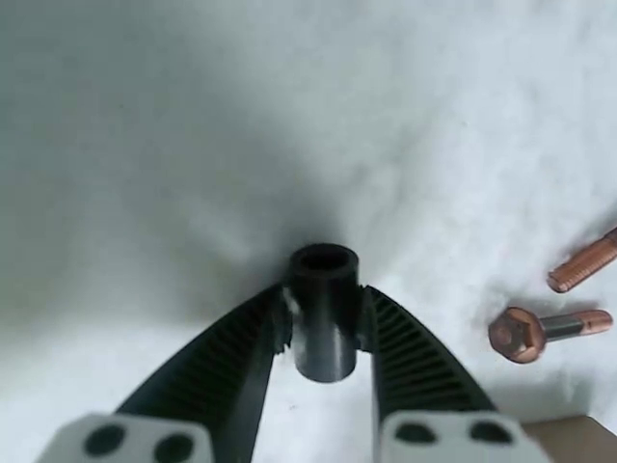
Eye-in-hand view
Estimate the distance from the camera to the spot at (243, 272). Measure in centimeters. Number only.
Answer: 10.9
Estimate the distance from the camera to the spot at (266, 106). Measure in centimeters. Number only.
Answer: 9.5
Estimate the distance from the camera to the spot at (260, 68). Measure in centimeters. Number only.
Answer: 9.1
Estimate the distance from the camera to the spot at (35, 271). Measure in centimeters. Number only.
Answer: 8.7
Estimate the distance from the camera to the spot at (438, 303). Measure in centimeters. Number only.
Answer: 14.7
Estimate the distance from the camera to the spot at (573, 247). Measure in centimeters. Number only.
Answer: 17.0
